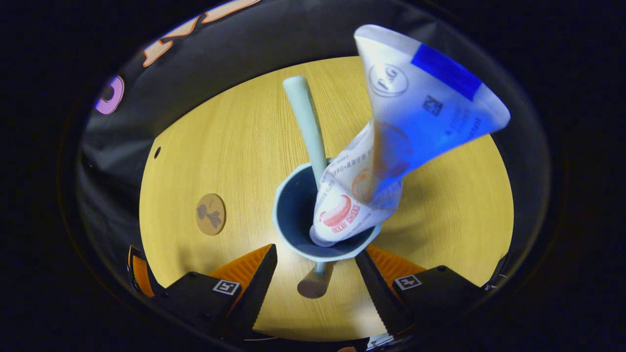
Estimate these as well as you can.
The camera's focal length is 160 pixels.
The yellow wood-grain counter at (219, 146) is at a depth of 0.267m.
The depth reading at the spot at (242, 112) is 0.287m.
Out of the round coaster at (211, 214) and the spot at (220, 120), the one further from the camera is the spot at (220, 120).
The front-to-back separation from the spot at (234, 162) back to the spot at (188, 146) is 0.049m.
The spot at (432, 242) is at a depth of 0.155m.
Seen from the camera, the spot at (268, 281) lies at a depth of 0.098m.
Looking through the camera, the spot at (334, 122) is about 0.238m away.
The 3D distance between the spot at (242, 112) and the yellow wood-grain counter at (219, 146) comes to 0.099m.
